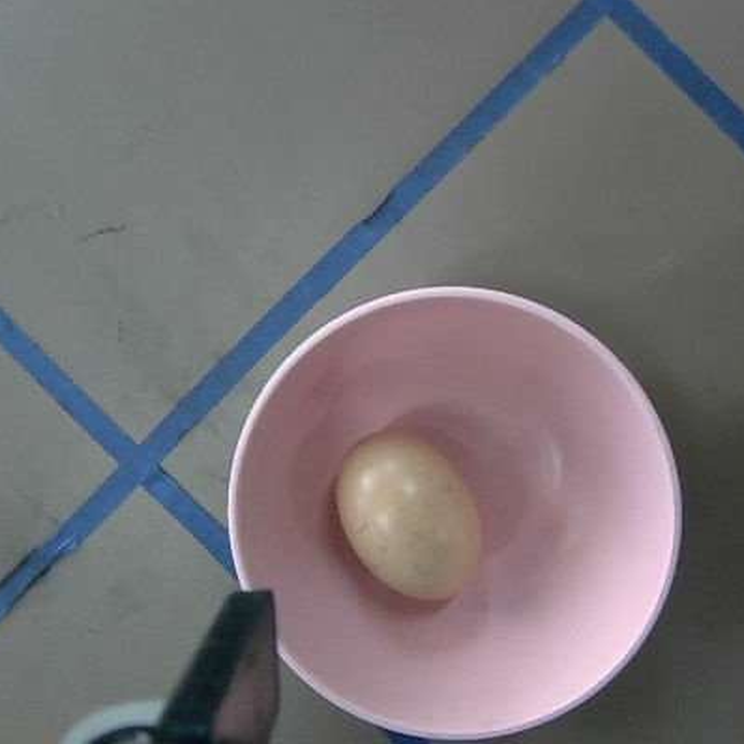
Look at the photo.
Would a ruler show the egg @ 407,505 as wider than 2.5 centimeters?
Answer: yes
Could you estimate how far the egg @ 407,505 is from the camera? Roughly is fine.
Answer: 28 centimeters
